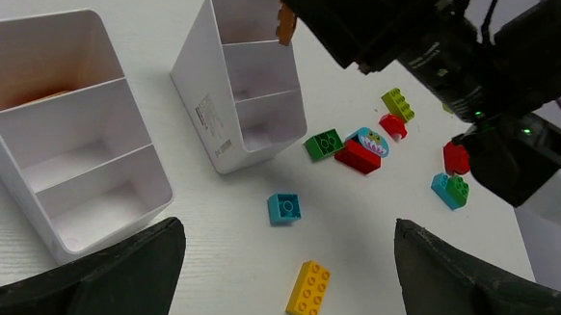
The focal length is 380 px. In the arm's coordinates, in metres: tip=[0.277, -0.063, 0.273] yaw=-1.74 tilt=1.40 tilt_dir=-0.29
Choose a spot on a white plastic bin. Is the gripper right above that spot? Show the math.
White plastic bin: pixel (249, 120)
Where the gripper would land: (130, 310)
Offset right in the picture ≈ 0.084 m
Offset up in the picture ≈ 0.222 m
Picture right, in the arm's axes = (cos(yaw), sin(yaw)) = (cos(-1.74), sin(-1.74)) = (-0.168, -0.986)
Picture up, in the arm's axes = (-sin(yaw), cos(yaw)) = (0.986, -0.168)
Move = offset right × picture right + offset up × picture up = 0.084 × (-0.168, -0.986) + 0.222 × (0.986, -0.168) = (0.205, -0.120) m
Goal = tip + move = (0.277, -0.063) + (0.205, -0.120) = (0.482, -0.183) m
Length of the move = √(0.205² + (-0.120)²) = 0.238 m
Lined up (within 0.02 m)? 0.238 ≥ 0.02, so no
